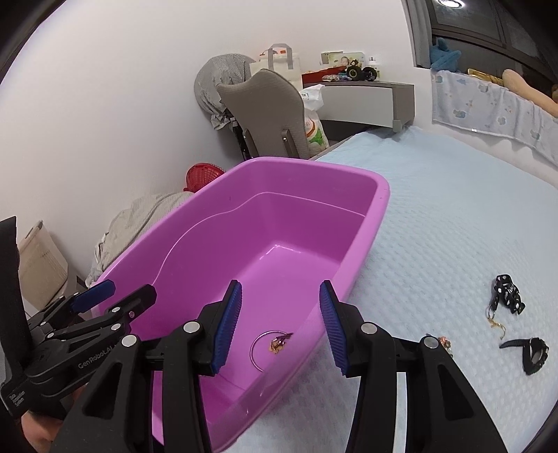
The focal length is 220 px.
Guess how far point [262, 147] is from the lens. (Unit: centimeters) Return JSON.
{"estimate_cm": 97.8}
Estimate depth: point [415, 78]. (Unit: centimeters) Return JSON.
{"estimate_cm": 75.6}
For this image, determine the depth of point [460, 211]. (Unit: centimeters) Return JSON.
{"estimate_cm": 41.8}
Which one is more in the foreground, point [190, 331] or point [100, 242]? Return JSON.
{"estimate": "point [190, 331]"}
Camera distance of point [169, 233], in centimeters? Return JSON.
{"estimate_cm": 27.9}
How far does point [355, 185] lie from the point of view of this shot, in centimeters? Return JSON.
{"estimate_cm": 27.9}
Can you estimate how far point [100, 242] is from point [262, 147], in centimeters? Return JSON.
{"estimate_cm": 94.6}
